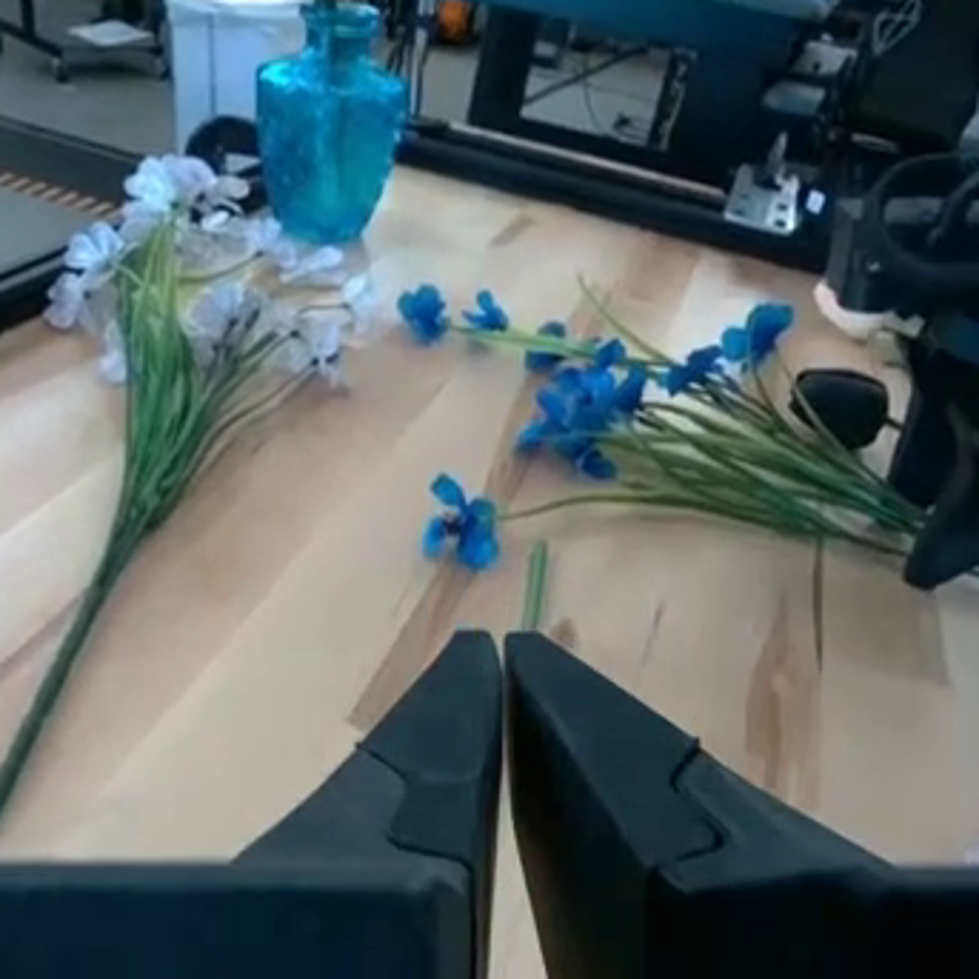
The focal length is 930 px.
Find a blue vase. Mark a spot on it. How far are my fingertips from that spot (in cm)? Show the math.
Where the fingertips would meet: pixel (505, 669), depth ~ 11.0 cm
Blue vase: pixel (332, 98), depth ~ 51.5 cm
Ahead = object depth - fingertip depth = 51.5 - 11.0 = 40.5 cm
Right of the fingertips ~ -5.9 cm
Down from the fingertips ~ -24.8 cm
Distance = sqrt(ahead**2 + right**2 + down**2) = sqrt(40.5**2 + (-5.9)**2 + (-24.8)**2) = 47.9 cm
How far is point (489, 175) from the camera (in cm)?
73.0
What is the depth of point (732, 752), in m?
0.27
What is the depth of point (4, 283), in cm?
41.4
